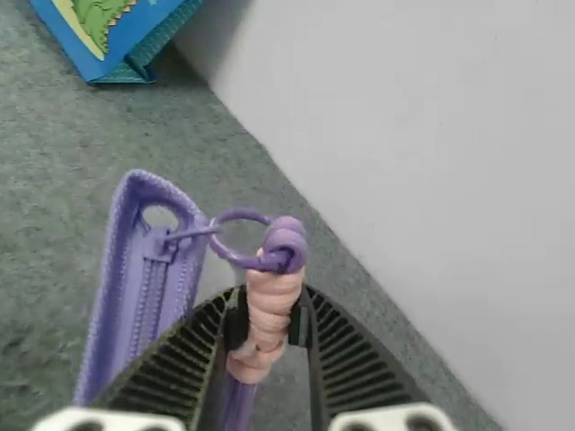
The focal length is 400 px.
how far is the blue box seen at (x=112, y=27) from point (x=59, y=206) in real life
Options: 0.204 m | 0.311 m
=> 0.204 m
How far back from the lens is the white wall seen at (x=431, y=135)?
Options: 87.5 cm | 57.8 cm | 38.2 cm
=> 38.2 cm
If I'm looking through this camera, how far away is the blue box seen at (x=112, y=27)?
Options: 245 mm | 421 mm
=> 421 mm
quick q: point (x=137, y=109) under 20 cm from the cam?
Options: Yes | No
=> No
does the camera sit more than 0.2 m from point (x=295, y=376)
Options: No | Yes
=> Yes
